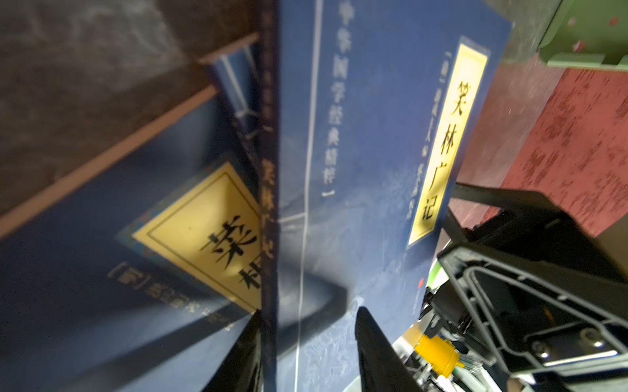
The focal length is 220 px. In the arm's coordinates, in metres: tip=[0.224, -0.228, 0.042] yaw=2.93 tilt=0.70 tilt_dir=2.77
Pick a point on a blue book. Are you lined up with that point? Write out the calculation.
Blue book: pixel (376, 76)
Going straight down, the gripper lands at: (311, 319)
Offset right in the picture ≈ 0.025 m
Offset up in the picture ≈ 0.086 m
Picture right, in the arm's axes = (cos(yaw), sin(yaw)) = (cos(2.93), sin(2.93)) = (-0.978, 0.210)
Picture up, in the arm's axes = (-sin(yaw), cos(yaw)) = (-0.210, -0.978)
Move = offset right * picture right + offset up * picture up = 0.025 * (-0.978, 0.210) + 0.086 * (-0.210, -0.978) = (-0.043, -0.079) m
Goal = tip + move = (0.224, -0.228) + (-0.043, -0.079) = (0.181, -0.307) m
Length of the move = sqrt((-0.043)^2 + (-0.079)^2) = 0.090 m
Lined up (within 0.02 m)? 0.090 >= 0.02, so no
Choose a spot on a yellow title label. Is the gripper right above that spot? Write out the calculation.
Yellow title label: pixel (472, 60)
Going straight down, the gripper lands at: (311, 319)
Offset right in the picture ≈ 0.090 m
Offset up in the picture ≈ 0.087 m
Picture right, in the arm's axes = (cos(yaw), sin(yaw)) = (cos(2.93), sin(2.93)) = (-0.978, 0.210)
Picture up, in the arm's axes = (-sin(yaw), cos(yaw)) = (-0.210, -0.978)
Move = offset right * picture right + offset up * picture up = 0.090 * (-0.978, 0.210) + 0.087 * (-0.210, -0.978) = (-0.106, -0.066) m
Goal = tip + move = (0.224, -0.228) + (-0.106, -0.066) = (0.118, -0.294) m
Length of the move = sqrt((-0.106)^2 + (-0.066)^2) = 0.125 m
Lined up (within 0.02 m)? 0.125 >= 0.02, so no
